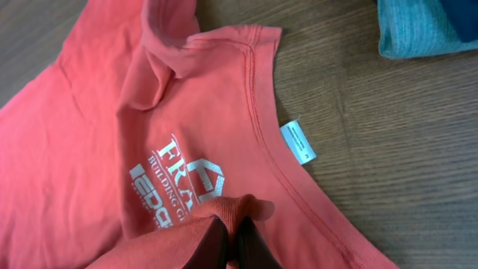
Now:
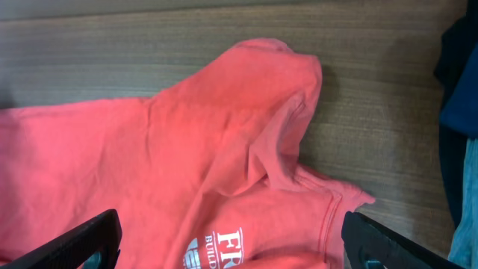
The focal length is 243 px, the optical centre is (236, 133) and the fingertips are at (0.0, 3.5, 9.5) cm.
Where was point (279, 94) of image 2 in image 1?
out of view
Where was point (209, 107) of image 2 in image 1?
[107, 35]
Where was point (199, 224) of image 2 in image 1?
[133, 149]
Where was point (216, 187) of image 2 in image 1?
[128, 104]
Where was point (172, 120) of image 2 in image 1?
[85, 67]
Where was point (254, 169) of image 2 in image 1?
[155, 65]
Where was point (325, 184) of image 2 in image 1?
[211, 35]
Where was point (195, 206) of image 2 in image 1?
[115, 132]
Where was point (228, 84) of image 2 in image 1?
[111, 1]
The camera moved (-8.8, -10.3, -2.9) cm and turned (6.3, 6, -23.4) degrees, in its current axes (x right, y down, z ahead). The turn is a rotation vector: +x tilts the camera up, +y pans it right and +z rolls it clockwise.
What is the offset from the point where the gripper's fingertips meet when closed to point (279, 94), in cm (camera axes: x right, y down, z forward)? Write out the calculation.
Match in image 1: out of view, so can't triangulate
Depth by eye ~ 26.9 cm
Right of the camera = (x - centre x) * depth / focal length = (279 - 236) * 26.9 / 243 = 4.8 cm
Down from the camera = (y - centre y) * depth / focal length = (94 - 133) * 26.9 / 243 = -4.3 cm
From the fingertips = (right, down, depth) - fingertips = (4.8, -4.3, 26.9) - (0.0, 3.5, 9.5) = (4.8, -7.8, 17.4) cm
Between the fingers? no
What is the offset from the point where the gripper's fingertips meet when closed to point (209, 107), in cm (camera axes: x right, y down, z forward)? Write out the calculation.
Match in image 1: (107, 35)
Lens distortion: small
With the camera's turn undone = (107, 35) rotated by (-6.3, -6, 23.4) degrees = (126, 12)
Disparity in y = 12 - 107 = -95 px
Pixels from centre = 12 - 133 = -121 px
Depth = (focal length * move down - pixels from centre * move ahead) / disparity = (243 * (-10.3) - (-121) * (-2.9)) / (-95) = (-2502.9 - 350.9) / (-95) = -2853.8 / (-95) = 30.0 cm
Right of the camera = (x - centre x) * depth / focal length = (209 - 236) * 30.0 / 243 = -3.3 cm
Down from the camera = (y - centre y) * depth / focal length = (107 - 133) * 30.0 / 243 = -3.2 cm
From the fingertips = (right, down, depth) - fingertips = (-3.3, -3.2, 30.0) - (0.0, 3.5, 9.5) = (-3.3, -6.7, 20.5) cm
Between the fingers? no
